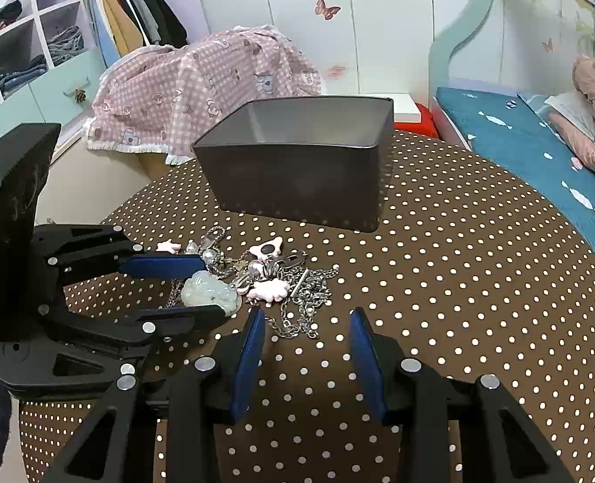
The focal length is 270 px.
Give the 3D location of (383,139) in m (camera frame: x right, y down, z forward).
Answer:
(0.055, -0.066, 0.159)

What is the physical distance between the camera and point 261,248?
0.187 meters

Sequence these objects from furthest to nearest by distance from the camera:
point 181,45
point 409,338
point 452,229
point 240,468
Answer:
point 181,45
point 452,229
point 409,338
point 240,468

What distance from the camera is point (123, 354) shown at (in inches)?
3.96

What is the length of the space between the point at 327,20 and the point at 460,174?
1280 mm

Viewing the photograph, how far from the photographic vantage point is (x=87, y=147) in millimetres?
688

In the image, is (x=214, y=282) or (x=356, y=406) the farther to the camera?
(x=214, y=282)

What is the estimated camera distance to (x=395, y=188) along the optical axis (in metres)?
0.217

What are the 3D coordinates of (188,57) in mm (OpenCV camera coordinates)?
(-311, -518, 588)

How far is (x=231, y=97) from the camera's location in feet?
2.570

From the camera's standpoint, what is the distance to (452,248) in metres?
0.165

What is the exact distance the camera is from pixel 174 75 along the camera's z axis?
0.618 metres

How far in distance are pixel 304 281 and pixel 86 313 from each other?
0.675 feet

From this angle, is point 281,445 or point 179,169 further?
point 179,169

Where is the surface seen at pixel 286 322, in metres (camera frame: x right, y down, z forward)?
(-0.006, 0.048, 0.154)

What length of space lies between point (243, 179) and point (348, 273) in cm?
10.4

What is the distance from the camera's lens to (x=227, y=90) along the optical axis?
2.477 ft

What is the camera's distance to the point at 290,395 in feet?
0.411

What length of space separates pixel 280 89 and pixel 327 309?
107.1 cm

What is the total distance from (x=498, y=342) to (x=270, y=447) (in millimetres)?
136

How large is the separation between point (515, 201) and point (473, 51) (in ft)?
4.444

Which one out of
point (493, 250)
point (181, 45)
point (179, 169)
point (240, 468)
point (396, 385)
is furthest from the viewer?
point (181, 45)

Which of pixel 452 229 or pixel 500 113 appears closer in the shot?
pixel 452 229
